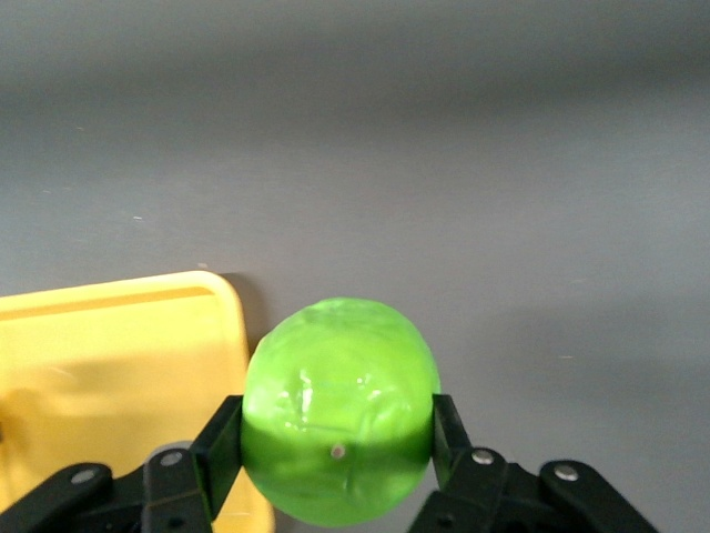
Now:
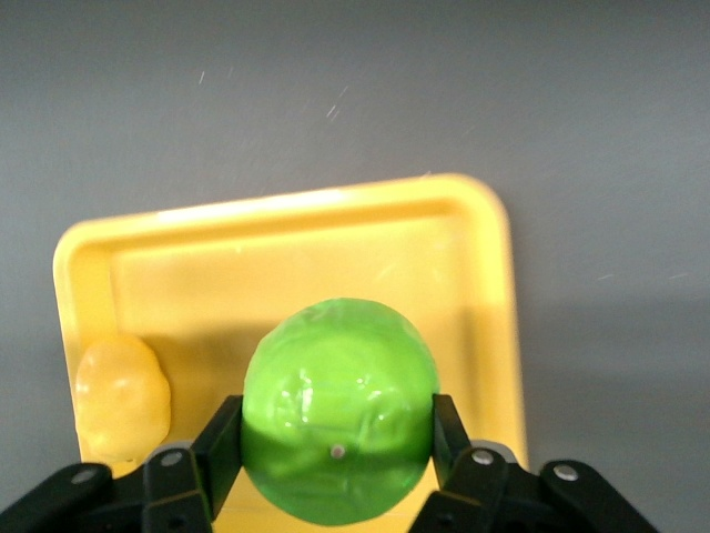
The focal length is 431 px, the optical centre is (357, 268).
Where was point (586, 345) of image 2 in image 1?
hidden
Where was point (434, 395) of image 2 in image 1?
on the gripper
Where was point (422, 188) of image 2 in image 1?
[188, 281]
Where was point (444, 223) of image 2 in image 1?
[215, 303]
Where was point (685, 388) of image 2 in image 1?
hidden
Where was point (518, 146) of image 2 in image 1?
[262, 247]
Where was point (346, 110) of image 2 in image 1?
[147, 221]
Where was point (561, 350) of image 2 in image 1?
hidden
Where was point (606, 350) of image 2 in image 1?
hidden
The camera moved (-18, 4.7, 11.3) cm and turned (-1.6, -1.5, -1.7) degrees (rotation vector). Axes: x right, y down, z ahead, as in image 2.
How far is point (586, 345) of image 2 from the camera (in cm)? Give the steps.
In image 1: hidden, so can't triangulate
Depth by eye ≈ 28.0 cm
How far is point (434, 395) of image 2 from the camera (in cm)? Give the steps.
In image 1: it moves with the camera, so can't triangulate
Depth by eye ≈ 15.1 cm
